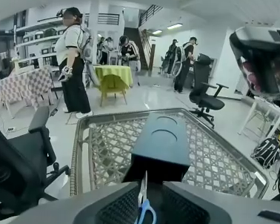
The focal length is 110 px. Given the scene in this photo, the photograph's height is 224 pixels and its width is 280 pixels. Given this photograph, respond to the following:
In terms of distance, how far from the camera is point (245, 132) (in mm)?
1645

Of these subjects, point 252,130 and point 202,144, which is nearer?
point 202,144

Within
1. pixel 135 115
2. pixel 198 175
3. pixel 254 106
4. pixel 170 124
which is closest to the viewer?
pixel 198 175

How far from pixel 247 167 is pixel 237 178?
0.093 meters

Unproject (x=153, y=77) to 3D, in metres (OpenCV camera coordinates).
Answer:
(0.441, -1.225, 3.897)

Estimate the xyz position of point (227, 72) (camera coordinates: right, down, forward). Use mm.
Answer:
(2987, -1497, 3186)

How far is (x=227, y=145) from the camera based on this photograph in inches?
15.58

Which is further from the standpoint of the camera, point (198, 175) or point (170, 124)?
point (170, 124)

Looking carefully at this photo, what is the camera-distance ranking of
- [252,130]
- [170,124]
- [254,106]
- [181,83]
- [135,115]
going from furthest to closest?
[181,83] → [252,130] → [254,106] → [135,115] → [170,124]

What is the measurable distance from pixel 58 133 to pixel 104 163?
1.452 m

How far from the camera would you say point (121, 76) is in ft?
5.980

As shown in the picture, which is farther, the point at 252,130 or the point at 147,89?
the point at 147,89

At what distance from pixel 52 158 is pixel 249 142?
8.398 feet

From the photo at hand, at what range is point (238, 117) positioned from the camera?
2201 mm

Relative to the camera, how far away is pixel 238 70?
324.3 centimetres

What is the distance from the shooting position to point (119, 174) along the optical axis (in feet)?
0.956

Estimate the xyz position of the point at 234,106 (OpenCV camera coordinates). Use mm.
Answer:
(3054, -271, 2917)

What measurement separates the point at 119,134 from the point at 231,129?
2220 mm

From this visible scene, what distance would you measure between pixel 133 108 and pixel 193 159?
1.860m

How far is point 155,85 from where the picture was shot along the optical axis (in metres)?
3.984

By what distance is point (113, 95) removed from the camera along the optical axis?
8.986 feet

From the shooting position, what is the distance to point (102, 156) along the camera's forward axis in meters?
0.345

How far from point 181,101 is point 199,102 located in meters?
1.163
